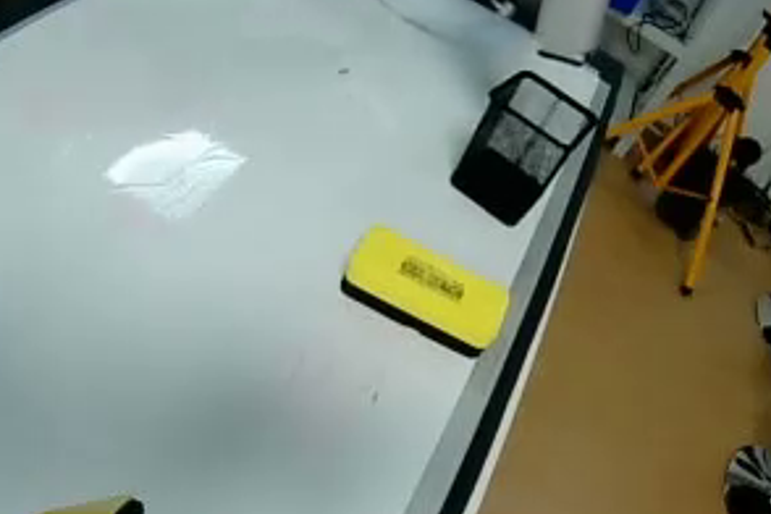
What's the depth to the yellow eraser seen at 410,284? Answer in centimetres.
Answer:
36.5 cm
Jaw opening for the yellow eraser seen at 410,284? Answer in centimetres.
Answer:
5.2 cm
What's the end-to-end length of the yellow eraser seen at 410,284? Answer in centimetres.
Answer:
11.1 cm
